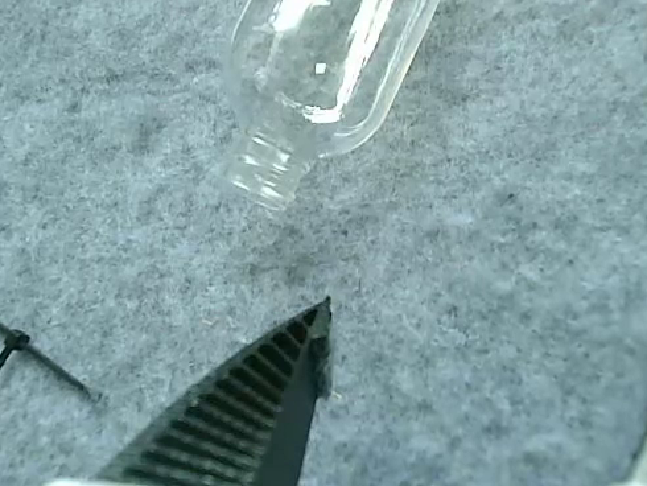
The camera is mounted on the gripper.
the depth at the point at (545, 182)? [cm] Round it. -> 14 centimetres
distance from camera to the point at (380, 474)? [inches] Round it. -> 5 inches
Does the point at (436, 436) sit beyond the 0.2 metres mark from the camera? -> no
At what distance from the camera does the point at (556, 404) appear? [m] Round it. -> 0.13 metres
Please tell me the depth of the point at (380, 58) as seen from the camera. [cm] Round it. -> 16 centimetres
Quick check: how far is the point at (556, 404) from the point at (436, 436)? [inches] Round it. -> 1 inch
